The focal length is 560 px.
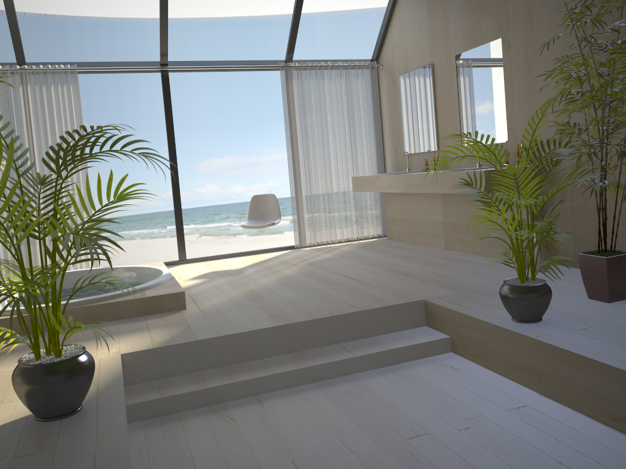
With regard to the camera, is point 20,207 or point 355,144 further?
point 355,144

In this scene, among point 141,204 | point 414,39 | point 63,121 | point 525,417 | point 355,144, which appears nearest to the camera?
point 525,417

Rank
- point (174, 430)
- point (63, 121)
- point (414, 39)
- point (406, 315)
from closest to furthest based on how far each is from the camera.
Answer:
point (174, 430) → point (406, 315) → point (63, 121) → point (414, 39)

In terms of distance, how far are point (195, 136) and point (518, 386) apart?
14302mm

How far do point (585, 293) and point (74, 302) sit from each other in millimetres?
3199

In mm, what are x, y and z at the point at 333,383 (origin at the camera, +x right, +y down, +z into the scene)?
(107, 793, 3017)

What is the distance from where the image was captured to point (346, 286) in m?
4.17

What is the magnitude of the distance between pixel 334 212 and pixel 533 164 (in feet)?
12.6

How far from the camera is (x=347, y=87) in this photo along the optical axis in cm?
641

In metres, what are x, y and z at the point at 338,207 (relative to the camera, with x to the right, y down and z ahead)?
(0.30, -0.32, 6.44)

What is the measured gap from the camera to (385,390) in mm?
2867

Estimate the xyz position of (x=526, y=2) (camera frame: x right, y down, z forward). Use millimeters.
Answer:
(1654, -1791, 4208)

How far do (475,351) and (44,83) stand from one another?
462cm

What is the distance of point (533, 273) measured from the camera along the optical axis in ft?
9.57

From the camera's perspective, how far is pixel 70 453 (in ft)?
6.25

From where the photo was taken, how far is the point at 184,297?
12.6 ft

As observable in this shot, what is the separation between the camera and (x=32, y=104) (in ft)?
17.4

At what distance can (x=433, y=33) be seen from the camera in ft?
17.8

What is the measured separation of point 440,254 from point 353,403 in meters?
2.72

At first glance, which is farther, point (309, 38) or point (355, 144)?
point (309, 38)

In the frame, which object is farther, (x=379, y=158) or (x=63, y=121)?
(x=379, y=158)

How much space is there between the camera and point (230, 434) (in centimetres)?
253

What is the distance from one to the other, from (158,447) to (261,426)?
45 cm
